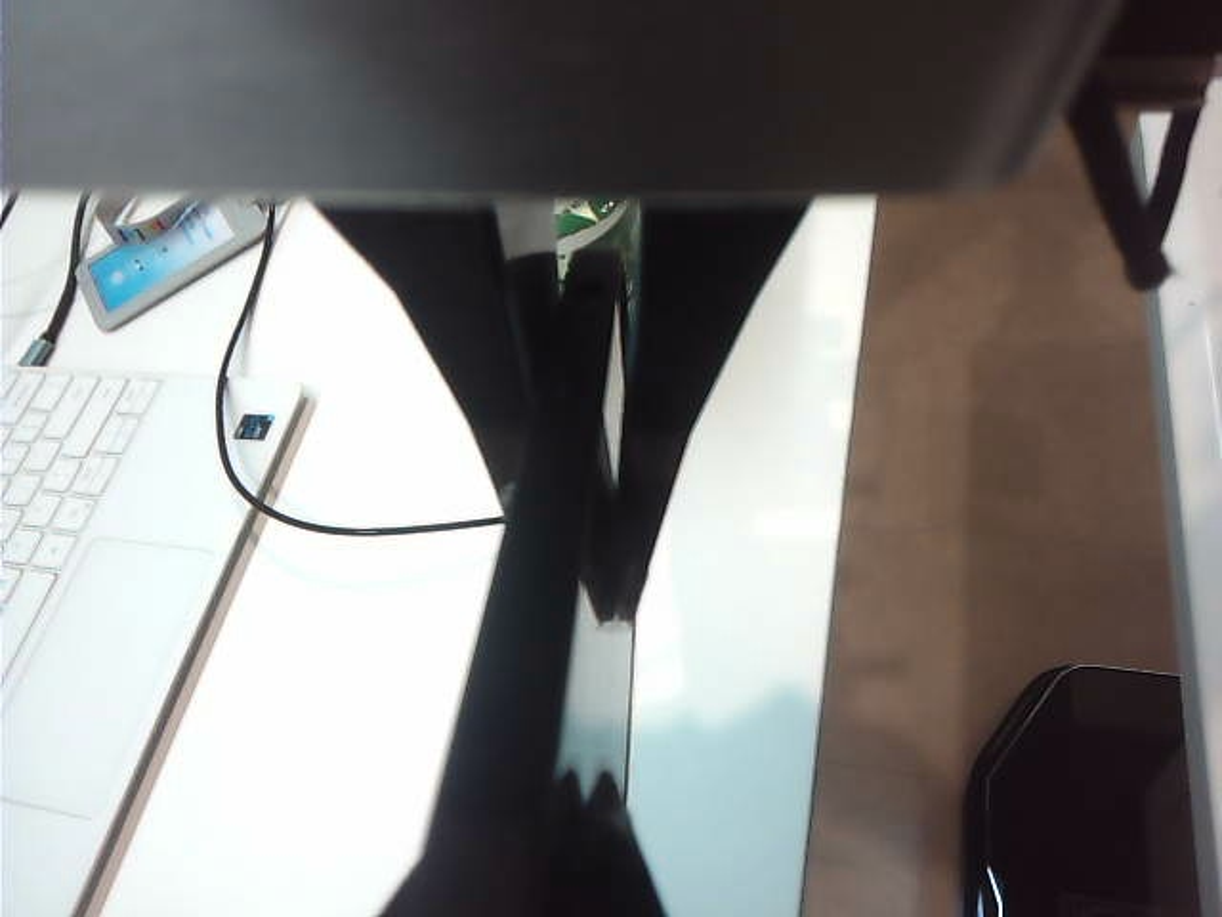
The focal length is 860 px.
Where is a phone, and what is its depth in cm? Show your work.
Location: (128, 277)
Opposite edges: (88, 301), (253, 205)
Apparent span = sqrt((253 - 88)**2 + (301 - 205)**2) = 191 px
Actual span ~ 10.8 cm
Distance from the camera = focal length * actual span / apparent span = 860 * 10.8 / 191 = 48.6 cm
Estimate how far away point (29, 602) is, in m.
0.393
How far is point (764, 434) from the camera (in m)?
0.369
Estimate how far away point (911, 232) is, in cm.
134.3
